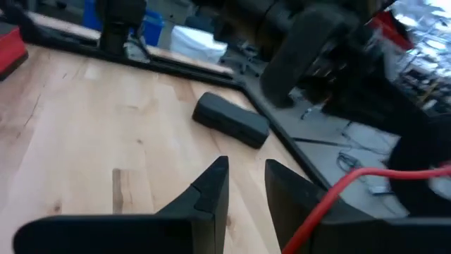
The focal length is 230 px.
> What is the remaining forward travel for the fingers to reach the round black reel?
3.5 cm.
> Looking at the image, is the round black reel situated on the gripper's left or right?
Right.
